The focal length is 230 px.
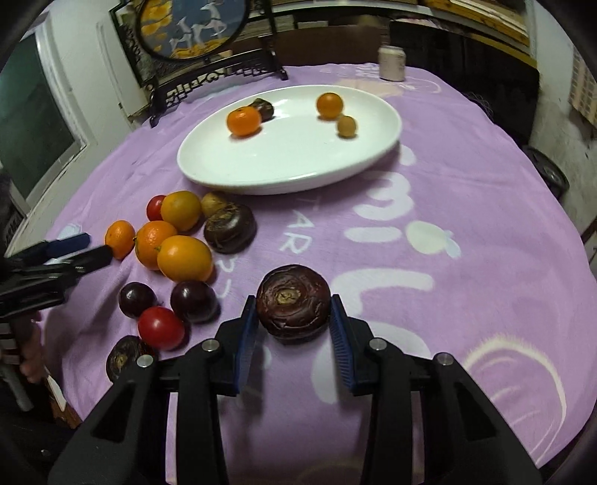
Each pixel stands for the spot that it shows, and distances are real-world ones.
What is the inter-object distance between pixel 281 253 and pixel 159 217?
0.125 meters

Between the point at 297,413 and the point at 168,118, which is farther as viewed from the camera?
the point at 168,118

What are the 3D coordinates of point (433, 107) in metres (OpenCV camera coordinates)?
(0.227, -0.226, 0.279)

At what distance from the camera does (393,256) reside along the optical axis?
145mm

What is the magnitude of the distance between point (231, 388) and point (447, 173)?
0.240 m

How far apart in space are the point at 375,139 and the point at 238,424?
0.266 metres

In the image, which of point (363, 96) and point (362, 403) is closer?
point (362, 403)

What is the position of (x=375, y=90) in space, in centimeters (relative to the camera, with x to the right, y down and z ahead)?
(15.0, -28.7, 34.2)

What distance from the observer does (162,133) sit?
36.9cm

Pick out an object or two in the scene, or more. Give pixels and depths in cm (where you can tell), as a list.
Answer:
- white plate (298, 164): 21.4 cm
- beige jar (391, 62): 36.3 cm
- dark brown wrinkled fruit (293, 300): 11.1 cm
- tan fruit (346, 125): 22.1 cm
- black carved stand (194, 33)

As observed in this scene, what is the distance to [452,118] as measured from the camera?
9.95 inches

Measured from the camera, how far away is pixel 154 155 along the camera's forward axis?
309 millimetres

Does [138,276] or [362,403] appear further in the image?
[138,276]

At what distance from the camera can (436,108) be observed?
277 millimetres

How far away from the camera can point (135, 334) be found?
0.439 ft

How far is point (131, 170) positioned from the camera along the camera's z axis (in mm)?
301

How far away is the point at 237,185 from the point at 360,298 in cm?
11.6

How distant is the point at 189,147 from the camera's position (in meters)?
0.240
